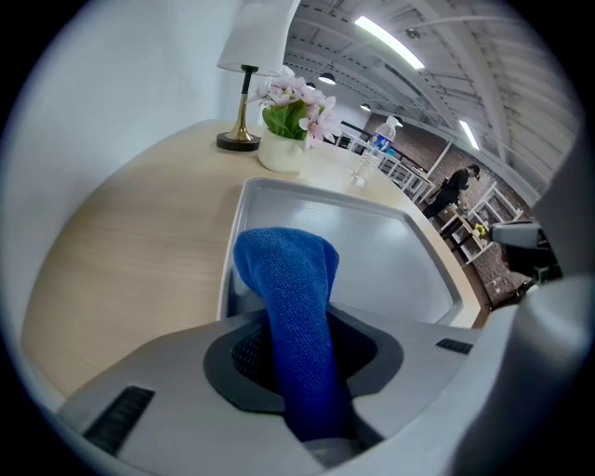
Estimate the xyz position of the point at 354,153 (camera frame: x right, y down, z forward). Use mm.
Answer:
(364, -535, 806)

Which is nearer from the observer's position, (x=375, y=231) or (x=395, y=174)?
(x=375, y=231)

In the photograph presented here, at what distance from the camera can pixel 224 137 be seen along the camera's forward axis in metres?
0.321

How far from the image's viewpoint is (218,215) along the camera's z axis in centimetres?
17.5

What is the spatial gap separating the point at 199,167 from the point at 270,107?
0.191 m

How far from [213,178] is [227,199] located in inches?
2.97

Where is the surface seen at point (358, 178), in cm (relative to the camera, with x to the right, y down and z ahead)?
(20.7, -20.1, 44.8)

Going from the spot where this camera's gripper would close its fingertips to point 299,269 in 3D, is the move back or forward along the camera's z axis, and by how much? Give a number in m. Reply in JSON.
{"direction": "back", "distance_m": 0.021}

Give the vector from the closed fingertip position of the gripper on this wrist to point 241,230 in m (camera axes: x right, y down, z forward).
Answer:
(-0.071, -0.059, 0.037)

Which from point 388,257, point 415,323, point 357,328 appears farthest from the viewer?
point 388,257

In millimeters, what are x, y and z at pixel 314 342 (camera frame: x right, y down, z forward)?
(9, 61, 68)

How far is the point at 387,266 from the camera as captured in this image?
187mm

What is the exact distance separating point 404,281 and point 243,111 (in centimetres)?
52.1

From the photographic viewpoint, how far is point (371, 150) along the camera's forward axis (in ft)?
1.236

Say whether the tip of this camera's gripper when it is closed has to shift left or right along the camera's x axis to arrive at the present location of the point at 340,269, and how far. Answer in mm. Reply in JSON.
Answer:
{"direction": "right", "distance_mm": 42}

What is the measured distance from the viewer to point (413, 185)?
3581mm

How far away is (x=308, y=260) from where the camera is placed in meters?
0.097

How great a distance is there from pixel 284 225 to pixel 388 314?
169 mm

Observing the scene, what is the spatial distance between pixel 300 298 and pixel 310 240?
0.046m

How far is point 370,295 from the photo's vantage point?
5.84 inches

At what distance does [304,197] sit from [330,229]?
0.073 m

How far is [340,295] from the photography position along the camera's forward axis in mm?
139

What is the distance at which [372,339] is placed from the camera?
56 millimetres

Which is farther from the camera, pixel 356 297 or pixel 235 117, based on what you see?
pixel 235 117

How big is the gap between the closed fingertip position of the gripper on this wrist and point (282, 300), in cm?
4.2

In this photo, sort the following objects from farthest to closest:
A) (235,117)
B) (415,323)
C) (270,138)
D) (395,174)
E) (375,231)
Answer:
(395,174) > (235,117) > (270,138) > (375,231) > (415,323)

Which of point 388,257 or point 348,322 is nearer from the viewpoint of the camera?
point 348,322
